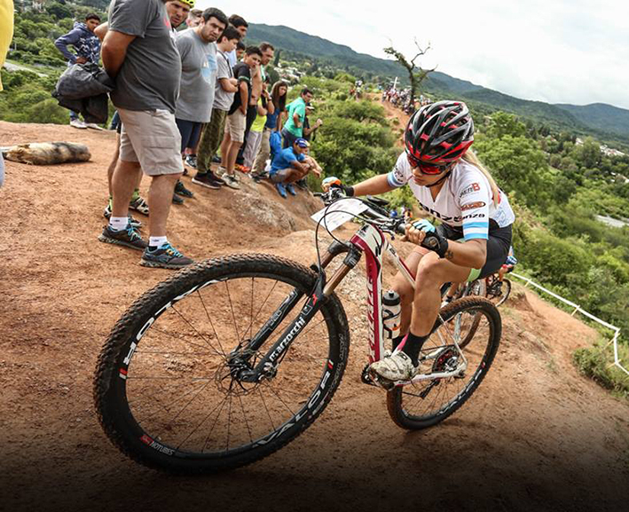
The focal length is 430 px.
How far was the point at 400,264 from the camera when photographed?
3240mm

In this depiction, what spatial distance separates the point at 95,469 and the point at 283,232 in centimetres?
603

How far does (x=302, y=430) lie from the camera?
3.03 metres

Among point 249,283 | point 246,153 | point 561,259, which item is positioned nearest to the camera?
point 249,283

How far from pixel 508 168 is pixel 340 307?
50.3m

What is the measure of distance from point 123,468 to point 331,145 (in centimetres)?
3608

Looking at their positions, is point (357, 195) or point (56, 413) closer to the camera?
point (56, 413)

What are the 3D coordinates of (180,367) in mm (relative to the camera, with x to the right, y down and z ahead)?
(-1082, 903, 3480)

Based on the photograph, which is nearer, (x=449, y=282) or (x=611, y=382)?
(x=449, y=282)

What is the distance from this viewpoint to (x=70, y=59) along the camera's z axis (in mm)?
7398

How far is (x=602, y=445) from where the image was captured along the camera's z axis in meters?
4.84

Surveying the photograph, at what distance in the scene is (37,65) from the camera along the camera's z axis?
7844 centimetres

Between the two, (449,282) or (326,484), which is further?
(449,282)

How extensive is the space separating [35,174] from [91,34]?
462 centimetres

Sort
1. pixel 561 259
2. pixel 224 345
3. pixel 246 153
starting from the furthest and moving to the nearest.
pixel 561 259 > pixel 246 153 > pixel 224 345

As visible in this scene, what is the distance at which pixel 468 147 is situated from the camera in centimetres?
314

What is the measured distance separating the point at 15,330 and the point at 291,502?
2.41m

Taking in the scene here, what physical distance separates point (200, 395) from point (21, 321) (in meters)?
1.52

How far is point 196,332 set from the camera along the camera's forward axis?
3.94m

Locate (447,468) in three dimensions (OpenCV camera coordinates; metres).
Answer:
(1.05, 1.68, 3.41)

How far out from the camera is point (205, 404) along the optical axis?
10.5 feet

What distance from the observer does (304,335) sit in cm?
456

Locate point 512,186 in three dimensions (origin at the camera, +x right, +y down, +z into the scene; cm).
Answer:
(2212, -774, 4819)
